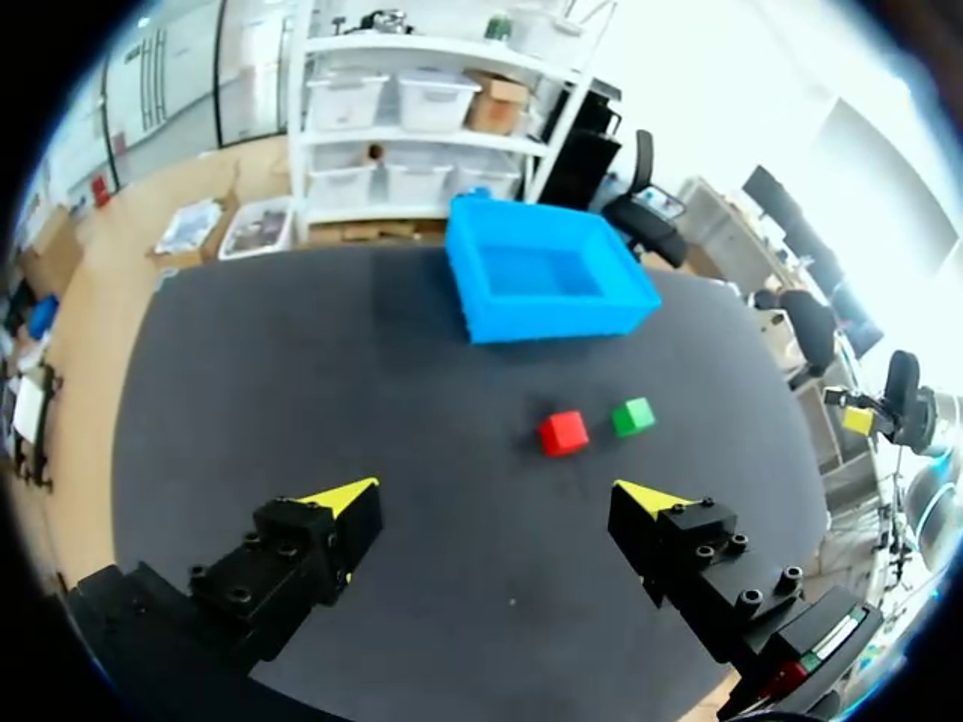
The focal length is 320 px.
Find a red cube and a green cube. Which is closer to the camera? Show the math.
Red cube: at (563, 432), depth ≈ 26.6 cm
Green cube: at (634, 417), depth ≈ 29.6 cm
Depths: 26.6 < 29.6
Closer: red cube
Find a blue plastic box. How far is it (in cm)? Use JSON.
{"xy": [543, 271], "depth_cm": 41.0}
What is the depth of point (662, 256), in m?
1.33
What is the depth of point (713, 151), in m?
1.67
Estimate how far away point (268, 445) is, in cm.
20.9
